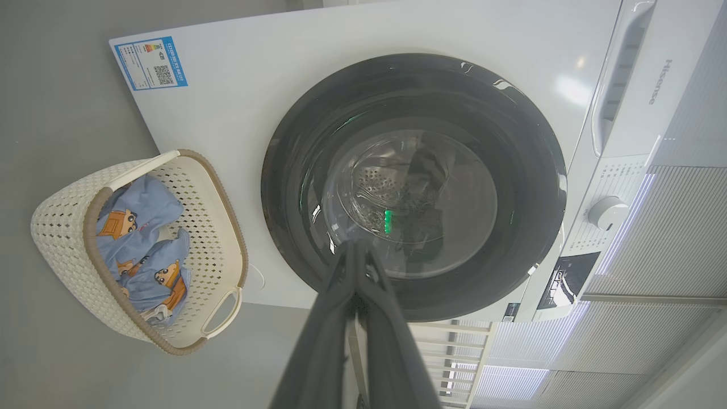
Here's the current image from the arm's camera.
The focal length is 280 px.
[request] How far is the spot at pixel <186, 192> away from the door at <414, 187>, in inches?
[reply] approximately 16.1 inches
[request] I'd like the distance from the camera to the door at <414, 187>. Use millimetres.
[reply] approximately 506 millimetres
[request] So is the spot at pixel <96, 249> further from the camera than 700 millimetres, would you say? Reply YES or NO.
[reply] NO
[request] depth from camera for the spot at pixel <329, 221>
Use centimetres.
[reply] approximately 53.7 centimetres
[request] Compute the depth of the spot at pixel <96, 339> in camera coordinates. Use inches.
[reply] approximately 15.8 inches
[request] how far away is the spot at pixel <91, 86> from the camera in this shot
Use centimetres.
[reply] approximately 40.0 centimetres
